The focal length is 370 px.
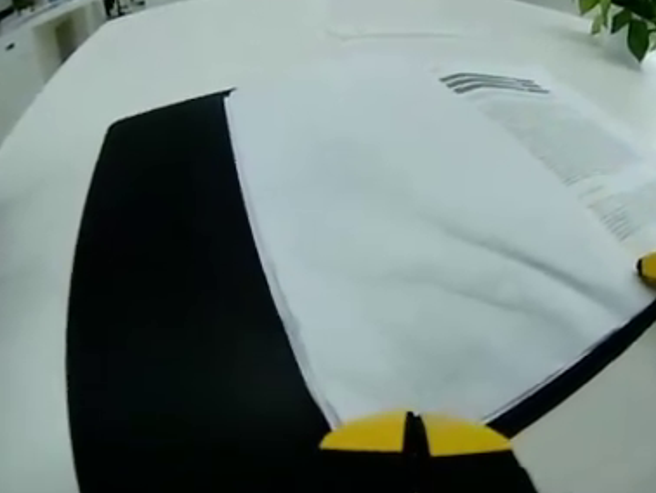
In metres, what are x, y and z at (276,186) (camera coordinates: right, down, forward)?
(-0.030, -0.034, 0.207)

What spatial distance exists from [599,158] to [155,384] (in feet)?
1.06

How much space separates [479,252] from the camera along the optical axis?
6.49 inches

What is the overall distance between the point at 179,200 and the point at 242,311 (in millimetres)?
89

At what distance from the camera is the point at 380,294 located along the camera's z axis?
15.4 centimetres

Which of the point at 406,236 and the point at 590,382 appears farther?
the point at 406,236

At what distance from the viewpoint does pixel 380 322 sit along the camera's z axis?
14.5 cm

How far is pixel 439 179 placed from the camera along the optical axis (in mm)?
204

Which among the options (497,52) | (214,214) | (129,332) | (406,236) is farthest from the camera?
(497,52)

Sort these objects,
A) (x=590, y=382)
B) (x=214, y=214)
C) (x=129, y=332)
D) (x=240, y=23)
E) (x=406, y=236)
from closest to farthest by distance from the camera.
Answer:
(x=590, y=382) → (x=129, y=332) → (x=406, y=236) → (x=214, y=214) → (x=240, y=23)

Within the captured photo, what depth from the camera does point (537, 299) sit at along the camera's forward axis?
14.4cm

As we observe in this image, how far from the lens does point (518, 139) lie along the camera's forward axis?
0.771 ft

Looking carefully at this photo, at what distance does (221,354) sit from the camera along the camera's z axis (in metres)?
0.14

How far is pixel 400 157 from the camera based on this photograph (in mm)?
221

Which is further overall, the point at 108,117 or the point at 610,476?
the point at 108,117

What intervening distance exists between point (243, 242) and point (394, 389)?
0.10 meters

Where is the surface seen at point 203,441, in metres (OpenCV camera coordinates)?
(-0.050, 0.071, 0.117)

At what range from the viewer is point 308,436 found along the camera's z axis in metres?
0.12

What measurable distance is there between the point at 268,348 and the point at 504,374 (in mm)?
94

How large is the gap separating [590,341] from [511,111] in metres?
0.21

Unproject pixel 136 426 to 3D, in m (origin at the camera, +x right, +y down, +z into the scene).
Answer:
(-0.081, 0.069, 0.119)

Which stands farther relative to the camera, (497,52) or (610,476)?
(497,52)

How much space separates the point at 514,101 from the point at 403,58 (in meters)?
0.14
